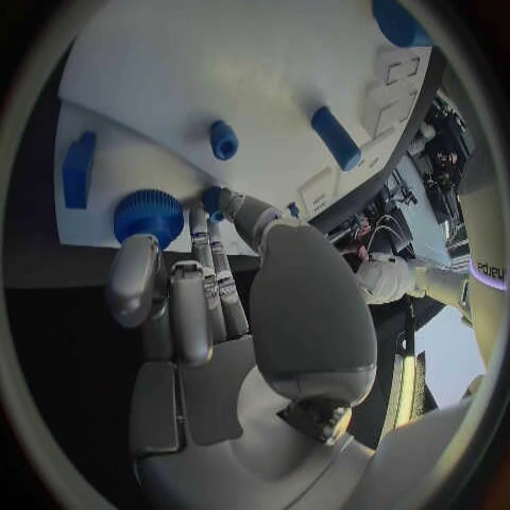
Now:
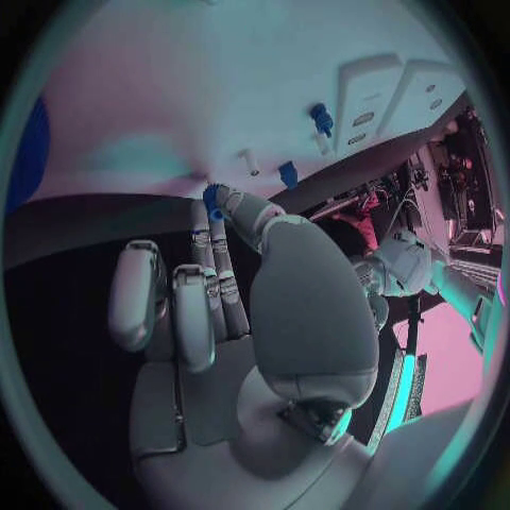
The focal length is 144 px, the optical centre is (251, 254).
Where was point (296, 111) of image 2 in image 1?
[280, 208]
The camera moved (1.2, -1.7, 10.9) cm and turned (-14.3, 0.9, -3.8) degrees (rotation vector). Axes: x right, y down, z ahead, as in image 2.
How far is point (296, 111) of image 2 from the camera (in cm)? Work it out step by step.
Match in image 1: (280, 208)
Lens distortion: too large to triangulate
Depth ~ 8.4 cm
